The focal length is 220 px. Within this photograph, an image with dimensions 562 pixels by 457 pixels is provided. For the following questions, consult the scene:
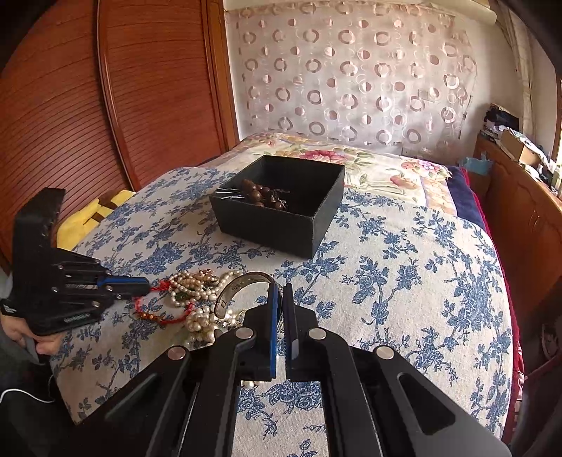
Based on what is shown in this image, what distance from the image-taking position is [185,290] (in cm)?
19.9

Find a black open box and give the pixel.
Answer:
[281, 204]

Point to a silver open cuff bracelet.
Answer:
(242, 285)

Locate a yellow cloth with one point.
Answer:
(87, 218)

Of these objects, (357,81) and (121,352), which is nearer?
(121,352)

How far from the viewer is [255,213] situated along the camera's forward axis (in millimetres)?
220

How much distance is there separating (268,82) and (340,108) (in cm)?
76.5

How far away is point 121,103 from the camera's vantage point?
609 mm

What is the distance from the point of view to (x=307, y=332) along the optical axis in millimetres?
80

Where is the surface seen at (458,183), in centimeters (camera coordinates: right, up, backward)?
(97.8, 29.2, -86.0)

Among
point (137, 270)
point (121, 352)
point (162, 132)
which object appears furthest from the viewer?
point (162, 132)

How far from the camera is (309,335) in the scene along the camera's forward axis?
3.05 inches

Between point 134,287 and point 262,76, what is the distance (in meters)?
2.264

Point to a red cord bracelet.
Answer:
(158, 312)

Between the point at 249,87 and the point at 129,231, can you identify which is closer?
the point at 129,231

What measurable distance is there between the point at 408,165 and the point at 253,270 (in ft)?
3.944

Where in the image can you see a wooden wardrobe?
[105,88]

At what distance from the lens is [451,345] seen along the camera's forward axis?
13.2cm

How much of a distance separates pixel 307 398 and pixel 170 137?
119.8 centimetres

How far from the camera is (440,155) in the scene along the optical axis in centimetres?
149.4

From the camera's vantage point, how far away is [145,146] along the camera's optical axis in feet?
2.698

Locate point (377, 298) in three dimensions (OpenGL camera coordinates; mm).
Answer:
(92, -59, -185)
